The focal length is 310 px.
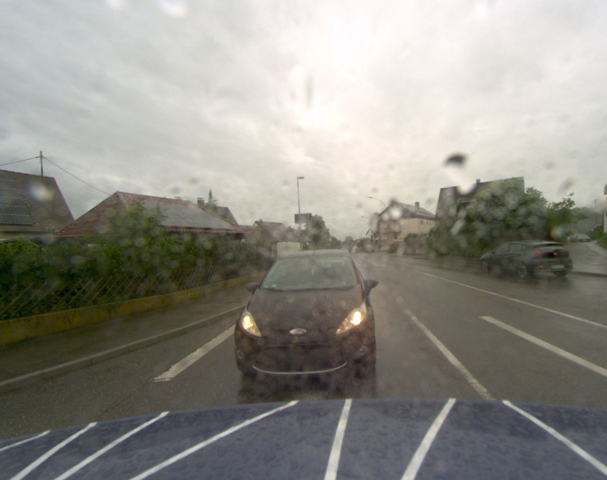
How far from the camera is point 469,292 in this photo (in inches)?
360

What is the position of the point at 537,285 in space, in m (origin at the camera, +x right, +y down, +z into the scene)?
(8.25, 1.59, 9.59)

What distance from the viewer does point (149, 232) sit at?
495 inches

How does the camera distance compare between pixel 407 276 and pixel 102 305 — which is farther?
pixel 407 276

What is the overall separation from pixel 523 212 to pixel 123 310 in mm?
20929

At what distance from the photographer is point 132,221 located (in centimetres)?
1224

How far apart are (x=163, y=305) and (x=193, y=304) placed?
1071 millimetres

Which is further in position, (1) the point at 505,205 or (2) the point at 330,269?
(1) the point at 505,205

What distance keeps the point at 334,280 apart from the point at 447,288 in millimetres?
6880

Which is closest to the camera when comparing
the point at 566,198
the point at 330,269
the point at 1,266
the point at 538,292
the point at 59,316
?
the point at 330,269

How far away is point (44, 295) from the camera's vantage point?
21.8 ft

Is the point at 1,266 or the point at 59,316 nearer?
the point at 1,266

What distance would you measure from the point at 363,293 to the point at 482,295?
20.8ft

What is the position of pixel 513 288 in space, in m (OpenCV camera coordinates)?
(7.07, 1.64, 9.28)

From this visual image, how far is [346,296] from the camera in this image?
14.3ft

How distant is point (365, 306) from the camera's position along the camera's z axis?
410 centimetres

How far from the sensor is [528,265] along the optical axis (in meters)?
10.2

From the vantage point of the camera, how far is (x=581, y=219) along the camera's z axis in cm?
3402

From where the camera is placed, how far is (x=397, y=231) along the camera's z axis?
222 feet

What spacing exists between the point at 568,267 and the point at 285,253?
30624 millimetres

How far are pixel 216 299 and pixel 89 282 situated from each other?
12.0 ft

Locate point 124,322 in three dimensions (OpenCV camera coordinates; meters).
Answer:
(-3.89, 1.86, 7.53)

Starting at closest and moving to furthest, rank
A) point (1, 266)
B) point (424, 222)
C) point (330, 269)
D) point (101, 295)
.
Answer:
point (330, 269)
point (1, 266)
point (101, 295)
point (424, 222)
